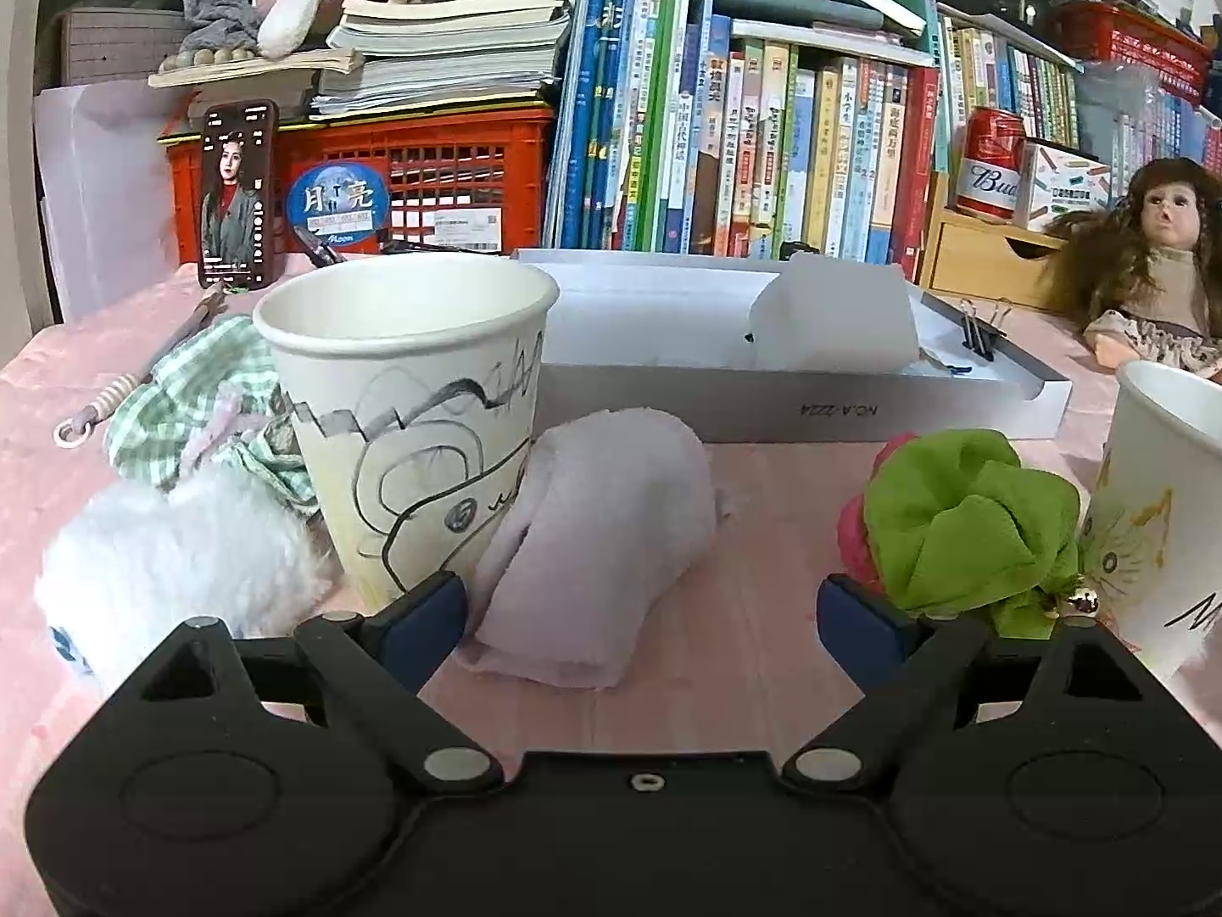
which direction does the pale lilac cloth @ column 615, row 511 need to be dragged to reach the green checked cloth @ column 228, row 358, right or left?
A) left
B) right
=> A
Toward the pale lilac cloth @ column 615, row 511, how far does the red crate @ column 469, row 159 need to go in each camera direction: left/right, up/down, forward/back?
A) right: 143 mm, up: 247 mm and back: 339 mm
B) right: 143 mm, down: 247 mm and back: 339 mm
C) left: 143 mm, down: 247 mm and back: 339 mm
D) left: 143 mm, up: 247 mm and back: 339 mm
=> B
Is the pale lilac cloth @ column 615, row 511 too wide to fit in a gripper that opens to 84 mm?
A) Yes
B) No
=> B
